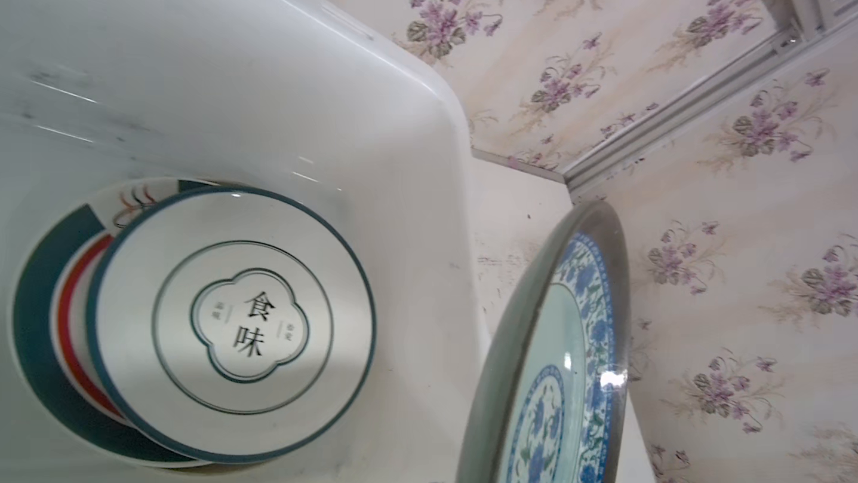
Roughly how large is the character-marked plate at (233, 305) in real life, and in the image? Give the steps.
Physical span ≈ 17.7 cm
Edges: (164, 204), (299, 445)
Span in pixels = √((299 − 164)² + (445 − 204)²) = 276 px
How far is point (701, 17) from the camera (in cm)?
51.3
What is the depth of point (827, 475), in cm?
56.0
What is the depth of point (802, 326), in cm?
57.8
